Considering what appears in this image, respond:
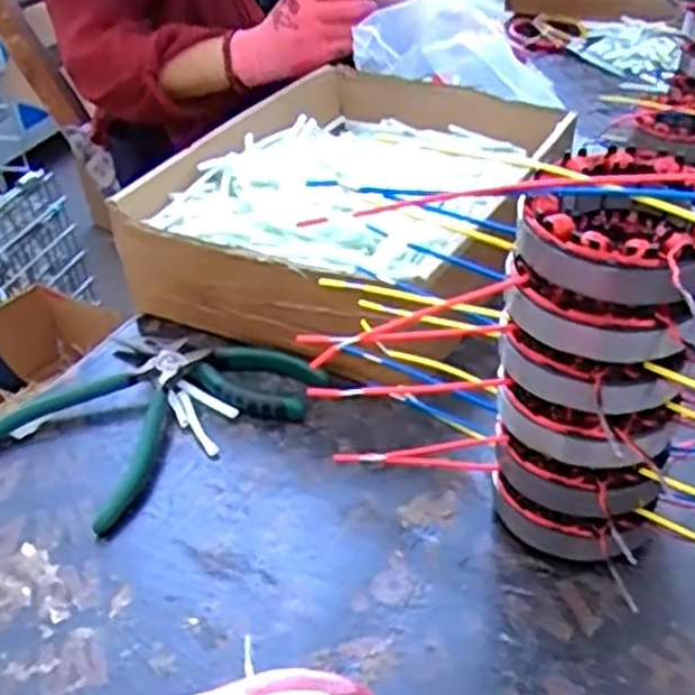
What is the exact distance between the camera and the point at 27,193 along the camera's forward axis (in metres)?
1.316

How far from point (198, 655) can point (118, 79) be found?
72.9cm

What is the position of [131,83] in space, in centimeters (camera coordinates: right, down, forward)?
(-23.5, -28.8, 94.8)

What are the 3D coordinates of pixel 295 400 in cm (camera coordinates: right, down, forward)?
(-3.3, 3.4, 54.2)

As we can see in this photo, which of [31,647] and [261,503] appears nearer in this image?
[31,647]

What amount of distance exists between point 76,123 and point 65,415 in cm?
68.4

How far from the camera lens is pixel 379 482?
1.622 ft

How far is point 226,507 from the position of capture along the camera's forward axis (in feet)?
1.585

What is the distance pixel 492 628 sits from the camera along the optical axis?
16.38 inches

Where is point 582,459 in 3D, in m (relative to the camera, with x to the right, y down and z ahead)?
(0.108, 0.051, 0.392)

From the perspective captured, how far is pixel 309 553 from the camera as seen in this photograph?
456 millimetres

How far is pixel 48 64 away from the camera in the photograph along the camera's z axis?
45.64 inches

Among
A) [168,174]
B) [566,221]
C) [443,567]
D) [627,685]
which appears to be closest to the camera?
[566,221]

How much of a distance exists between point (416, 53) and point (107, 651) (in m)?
0.580

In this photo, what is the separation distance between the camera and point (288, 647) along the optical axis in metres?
0.412

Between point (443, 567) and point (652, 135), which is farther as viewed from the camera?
point (652, 135)

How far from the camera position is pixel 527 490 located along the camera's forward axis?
44.1cm

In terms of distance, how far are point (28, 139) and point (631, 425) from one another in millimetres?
1772

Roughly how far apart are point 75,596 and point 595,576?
26.5 centimetres

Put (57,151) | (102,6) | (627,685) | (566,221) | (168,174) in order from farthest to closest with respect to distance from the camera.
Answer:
(57,151), (102,6), (168,174), (627,685), (566,221)

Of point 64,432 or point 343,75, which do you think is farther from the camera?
point 343,75

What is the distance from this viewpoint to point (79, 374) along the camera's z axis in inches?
22.60

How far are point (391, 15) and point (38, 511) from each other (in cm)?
52.8
